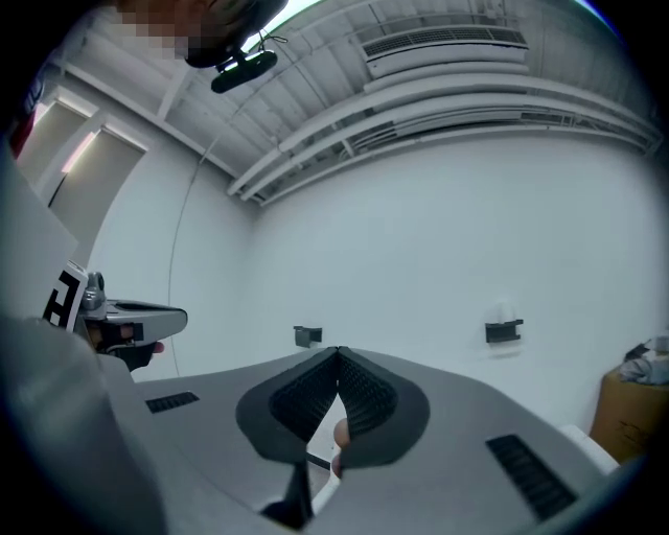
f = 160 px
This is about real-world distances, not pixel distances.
The estimated distance from the point at (280, 312) to the point at (323, 342) is 0.49 metres.
Taking depth into account, the point at (340, 288) and the point at (369, 159) are 1.25 metres apart.
Between the point at (404, 185) and the point at (263, 166), the distance is 1.32 metres.
Seen from the camera, of the point at (323, 342) and the point at (369, 159) the further one is the point at (369, 159).
The point at (404, 185) lies at roughly 1.06 metres from the camera.
